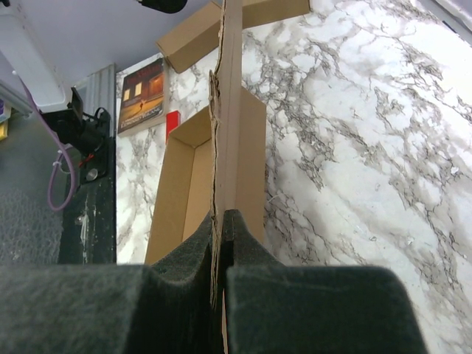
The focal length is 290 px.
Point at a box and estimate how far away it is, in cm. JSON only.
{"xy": [192, 40], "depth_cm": 67.3}
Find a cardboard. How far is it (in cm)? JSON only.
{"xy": [259, 12], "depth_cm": 67.2}
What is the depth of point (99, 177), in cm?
62.8
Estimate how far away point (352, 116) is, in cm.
49.7
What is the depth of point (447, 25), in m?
0.524
